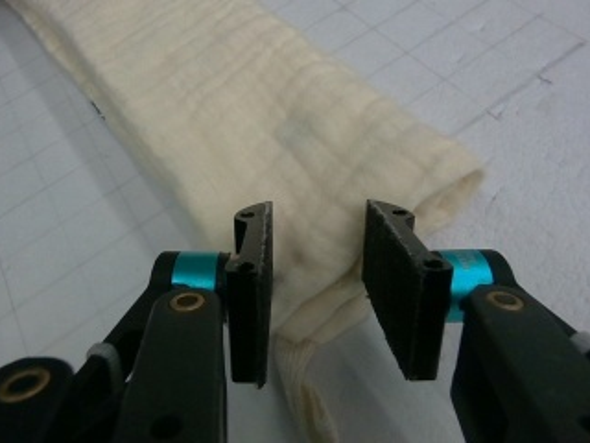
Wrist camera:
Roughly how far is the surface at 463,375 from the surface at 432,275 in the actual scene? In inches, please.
0.7 inches
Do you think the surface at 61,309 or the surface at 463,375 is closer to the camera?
the surface at 463,375
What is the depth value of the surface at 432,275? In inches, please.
2.7 inches
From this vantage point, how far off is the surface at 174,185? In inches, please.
5.0 inches
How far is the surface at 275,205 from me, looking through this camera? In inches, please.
4.2 inches
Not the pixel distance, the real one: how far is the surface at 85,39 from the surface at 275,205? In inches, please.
5.4 inches
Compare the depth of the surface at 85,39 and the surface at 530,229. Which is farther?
the surface at 85,39
